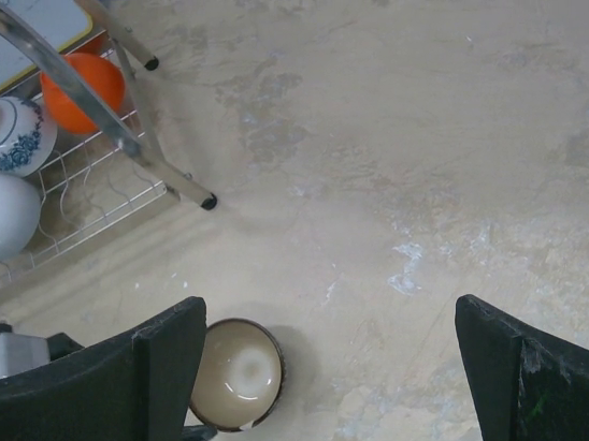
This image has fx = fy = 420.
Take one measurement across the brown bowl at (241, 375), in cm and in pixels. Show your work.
True span ~ 11.0 cm
Edge pixels: (227, 431), (252, 322)
Apparent span = sqrt((252 - 227)**2 + (431 - 322)**2) = 112 px
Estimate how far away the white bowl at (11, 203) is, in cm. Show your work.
True span ~ 10.3 cm
Edge pixels: (11, 176), (11, 256)
Apparent span = 256 - 176 = 80 px
Distance = focal length * true span / apparent span = 420 * 10.3 / 80 = 54.1 cm
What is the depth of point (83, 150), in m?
0.623
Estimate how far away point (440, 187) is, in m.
0.482
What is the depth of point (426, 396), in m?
0.432
